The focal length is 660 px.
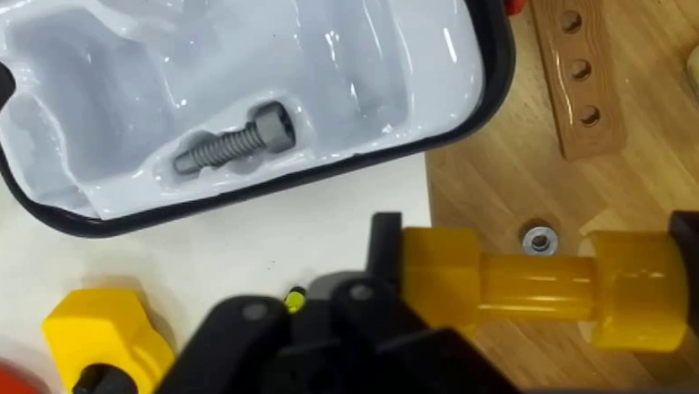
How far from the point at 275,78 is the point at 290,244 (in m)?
0.101

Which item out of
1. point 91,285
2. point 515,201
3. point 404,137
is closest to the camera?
point 404,137

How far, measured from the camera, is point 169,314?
376mm

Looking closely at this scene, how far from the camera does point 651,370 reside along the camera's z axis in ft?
1.578

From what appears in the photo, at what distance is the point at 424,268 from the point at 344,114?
0.150 metres

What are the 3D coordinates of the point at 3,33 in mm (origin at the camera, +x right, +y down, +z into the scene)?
(-143, -68, 288)

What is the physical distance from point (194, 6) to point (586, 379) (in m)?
0.387

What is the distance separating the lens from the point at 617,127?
0.415 m

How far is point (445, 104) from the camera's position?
0.262 m

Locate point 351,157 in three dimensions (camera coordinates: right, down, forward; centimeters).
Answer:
(0.1, -1.8, 29.2)

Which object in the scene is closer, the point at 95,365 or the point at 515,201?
the point at 95,365

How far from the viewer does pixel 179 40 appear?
0.985ft

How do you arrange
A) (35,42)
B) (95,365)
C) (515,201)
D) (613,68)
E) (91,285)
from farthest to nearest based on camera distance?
(515,201)
(613,68)
(91,285)
(95,365)
(35,42)

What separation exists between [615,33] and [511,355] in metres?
0.247

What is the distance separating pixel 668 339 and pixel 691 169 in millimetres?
324

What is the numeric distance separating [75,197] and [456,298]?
221 millimetres

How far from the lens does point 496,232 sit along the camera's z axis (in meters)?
0.458

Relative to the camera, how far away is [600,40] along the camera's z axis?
400mm

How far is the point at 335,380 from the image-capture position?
119 mm

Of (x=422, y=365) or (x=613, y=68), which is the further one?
(x=613, y=68)

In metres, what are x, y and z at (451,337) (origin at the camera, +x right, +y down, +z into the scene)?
(0.016, 0.021, 0.100)

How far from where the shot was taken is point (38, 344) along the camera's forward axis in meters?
0.389

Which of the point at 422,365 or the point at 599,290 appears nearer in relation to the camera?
the point at 422,365
